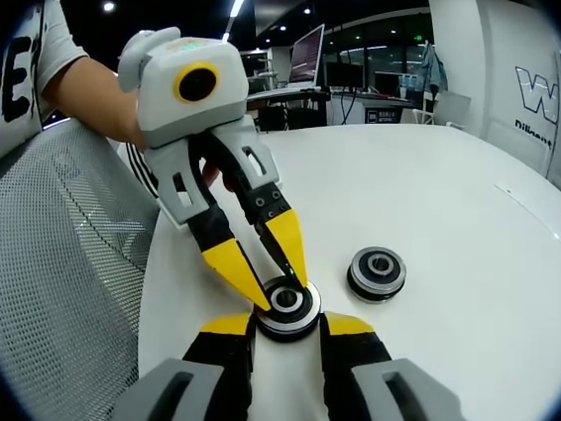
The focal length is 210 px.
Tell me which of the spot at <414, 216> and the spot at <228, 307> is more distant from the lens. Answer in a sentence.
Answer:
Of the spot at <414, 216> and the spot at <228, 307>, the one with the larger depth is the spot at <414, 216>.
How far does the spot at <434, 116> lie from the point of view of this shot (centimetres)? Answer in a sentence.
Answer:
The distance from the camera to the spot at <434, 116> comes out to 165.8 cm.
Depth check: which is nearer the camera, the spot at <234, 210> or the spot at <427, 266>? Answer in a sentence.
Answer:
Checking the spot at <234, 210> against the spot at <427, 266>, the one with less depth is the spot at <427, 266>.
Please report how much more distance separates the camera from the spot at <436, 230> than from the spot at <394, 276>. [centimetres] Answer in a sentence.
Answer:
The camera's distance to the spot at <436, 230> is greater than its distance to the spot at <394, 276> by 5.6 cm.
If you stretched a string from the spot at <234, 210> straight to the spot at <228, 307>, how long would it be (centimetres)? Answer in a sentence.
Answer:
The spot at <234, 210> and the spot at <228, 307> are 12.6 cm apart.
